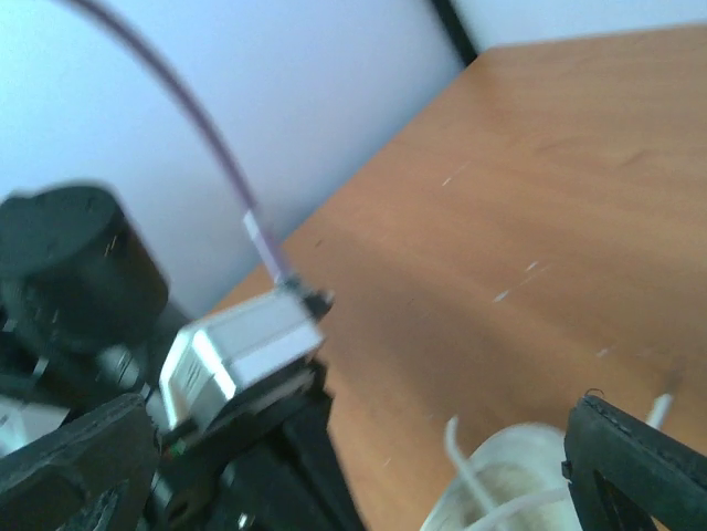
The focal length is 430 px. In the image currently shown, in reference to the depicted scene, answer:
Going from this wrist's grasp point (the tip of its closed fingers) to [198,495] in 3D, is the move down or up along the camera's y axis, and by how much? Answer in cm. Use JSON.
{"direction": "down", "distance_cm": 5.2}

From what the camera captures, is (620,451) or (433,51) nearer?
(620,451)

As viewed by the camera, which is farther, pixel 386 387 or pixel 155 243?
pixel 155 243

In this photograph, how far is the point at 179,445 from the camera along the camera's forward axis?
16.6cm

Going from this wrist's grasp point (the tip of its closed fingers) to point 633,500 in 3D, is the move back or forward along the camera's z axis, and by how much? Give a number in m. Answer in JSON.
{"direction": "back", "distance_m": 0.026}

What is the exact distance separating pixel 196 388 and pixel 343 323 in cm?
35.4

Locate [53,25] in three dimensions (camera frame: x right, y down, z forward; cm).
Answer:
(-39.3, -31.2, 56.1)

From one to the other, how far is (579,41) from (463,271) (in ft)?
1.310

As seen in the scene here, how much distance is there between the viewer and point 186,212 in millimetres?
706

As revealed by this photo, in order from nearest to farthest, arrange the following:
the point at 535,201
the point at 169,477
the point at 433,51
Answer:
the point at 169,477
the point at 535,201
the point at 433,51

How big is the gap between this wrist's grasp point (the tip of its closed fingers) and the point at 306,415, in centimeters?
10.2

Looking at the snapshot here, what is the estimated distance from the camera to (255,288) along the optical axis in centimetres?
68.4

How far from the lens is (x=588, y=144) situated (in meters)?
0.444

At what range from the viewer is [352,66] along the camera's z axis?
728 millimetres

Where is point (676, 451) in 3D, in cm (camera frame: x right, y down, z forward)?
(4.9, 2.8, 6.5)

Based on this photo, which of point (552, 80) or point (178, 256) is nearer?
point (552, 80)

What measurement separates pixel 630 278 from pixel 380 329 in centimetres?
22.9

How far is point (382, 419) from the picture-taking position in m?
0.375

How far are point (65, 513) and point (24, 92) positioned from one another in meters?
0.697

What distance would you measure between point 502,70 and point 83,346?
2.240 ft

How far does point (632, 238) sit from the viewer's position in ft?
1.126

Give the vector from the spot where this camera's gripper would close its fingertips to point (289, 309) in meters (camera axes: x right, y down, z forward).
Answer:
(-0.024, -0.018, 0.058)

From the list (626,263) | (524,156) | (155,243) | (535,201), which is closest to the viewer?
(626,263)

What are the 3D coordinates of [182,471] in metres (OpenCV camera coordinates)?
(-0.063, 0.076, 0.157)

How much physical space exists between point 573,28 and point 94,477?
0.724 meters

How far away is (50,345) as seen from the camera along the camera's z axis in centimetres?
19.7

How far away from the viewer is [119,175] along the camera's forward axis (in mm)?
650
